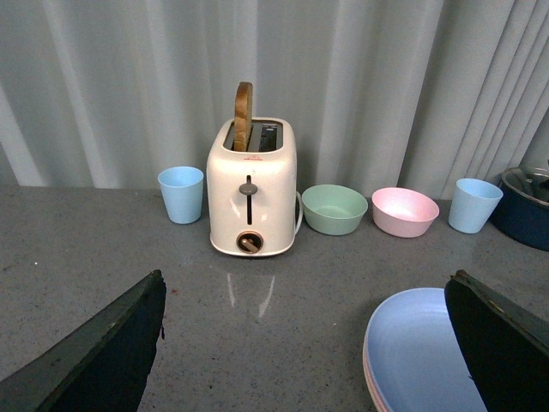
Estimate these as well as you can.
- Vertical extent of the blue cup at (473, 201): 3.1 in
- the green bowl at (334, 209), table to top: 1.7 in
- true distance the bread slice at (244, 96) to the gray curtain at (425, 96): 14.3 in
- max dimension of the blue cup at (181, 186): 4.3 in
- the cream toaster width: 4.9 in
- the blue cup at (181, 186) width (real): 2.6 in
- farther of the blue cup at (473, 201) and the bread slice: the blue cup
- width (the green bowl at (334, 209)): 4.5 in
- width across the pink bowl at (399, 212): 4.5 in
